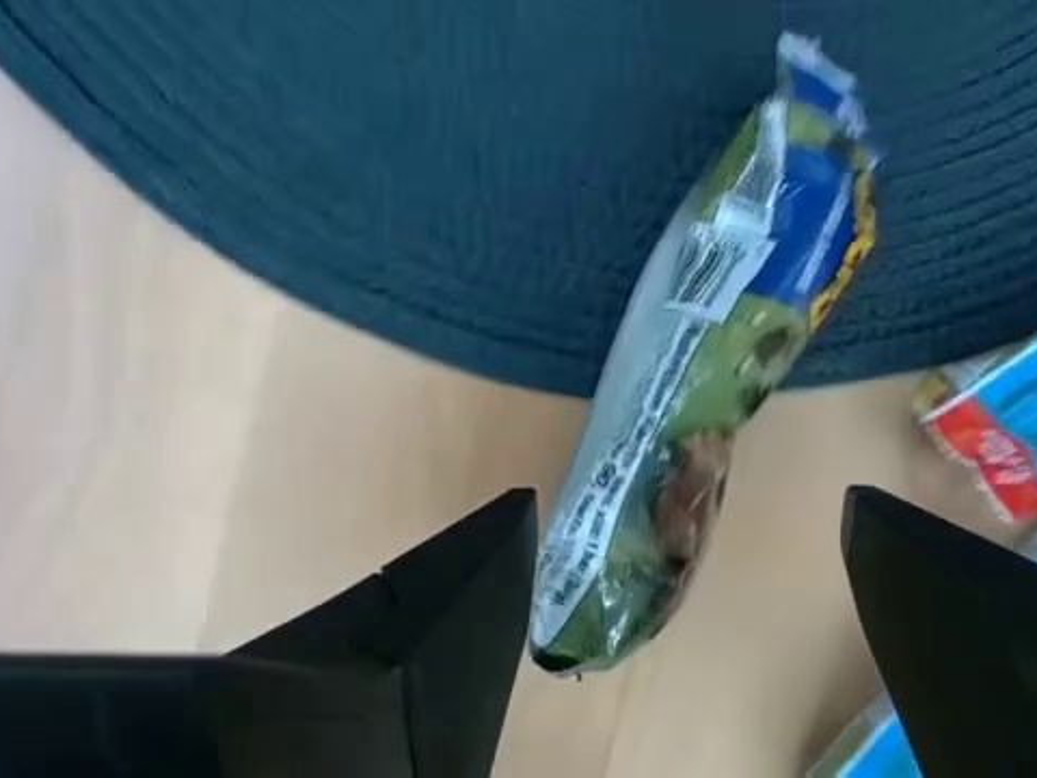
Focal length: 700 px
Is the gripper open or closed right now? The gripper is open, with a wide gap between its two black fingers.
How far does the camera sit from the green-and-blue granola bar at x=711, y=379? Roughly 4.8 inches.
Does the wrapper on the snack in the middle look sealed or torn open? It looks sealed, with no obvious tear in the part that's visible.
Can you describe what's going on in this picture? A black gripper is positioned over a light wooden surface, with a shiny green, blue and white wrapped item lying partly on a round dark teal mat. Parts of other packages with bright blue on them, one also with red, show along the right side.
